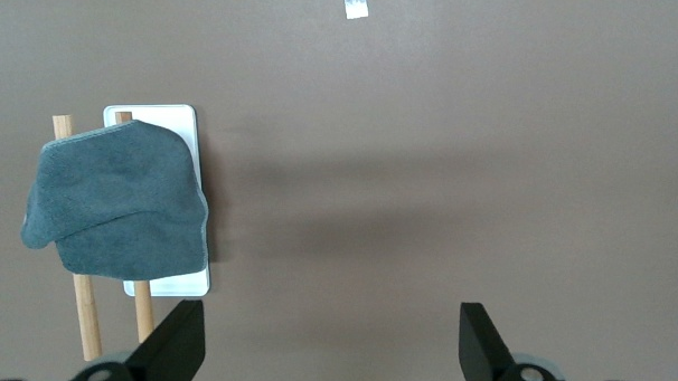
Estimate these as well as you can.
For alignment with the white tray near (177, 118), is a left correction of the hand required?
yes
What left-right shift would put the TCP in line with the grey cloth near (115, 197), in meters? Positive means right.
-0.209
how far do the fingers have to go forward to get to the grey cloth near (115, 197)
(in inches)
8.7
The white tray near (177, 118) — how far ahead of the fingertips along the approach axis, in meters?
0.347
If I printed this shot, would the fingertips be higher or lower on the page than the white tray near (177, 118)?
lower
